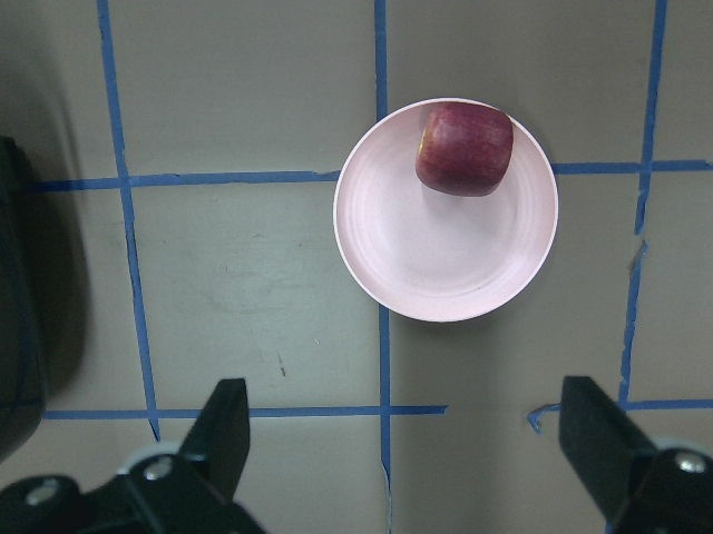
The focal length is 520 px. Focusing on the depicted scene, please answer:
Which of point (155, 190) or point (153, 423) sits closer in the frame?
point (155, 190)

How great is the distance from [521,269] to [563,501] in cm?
26.7

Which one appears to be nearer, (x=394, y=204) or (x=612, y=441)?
(x=612, y=441)

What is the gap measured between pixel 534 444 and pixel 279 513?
0.922ft

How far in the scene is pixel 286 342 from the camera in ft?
1.70

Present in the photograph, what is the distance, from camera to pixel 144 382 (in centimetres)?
52.9

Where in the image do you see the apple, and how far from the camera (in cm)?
[464, 149], 39.4 cm

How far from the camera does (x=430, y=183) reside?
42.3cm

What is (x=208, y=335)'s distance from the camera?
1.695ft

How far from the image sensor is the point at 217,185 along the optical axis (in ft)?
1.59

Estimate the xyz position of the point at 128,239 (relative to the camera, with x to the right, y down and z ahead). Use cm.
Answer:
(-22.6, -2.4, 49.6)

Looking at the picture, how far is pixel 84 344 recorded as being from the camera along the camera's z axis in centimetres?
52.1

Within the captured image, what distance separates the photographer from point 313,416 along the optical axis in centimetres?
53.5

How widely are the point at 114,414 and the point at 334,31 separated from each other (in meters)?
0.44

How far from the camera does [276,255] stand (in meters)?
0.50

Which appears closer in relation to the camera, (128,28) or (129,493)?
(129,493)

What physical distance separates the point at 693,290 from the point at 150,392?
546 mm

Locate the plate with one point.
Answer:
[446,256]

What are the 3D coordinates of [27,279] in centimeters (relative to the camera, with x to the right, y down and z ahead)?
(-30.3, 1.3, 46.6)
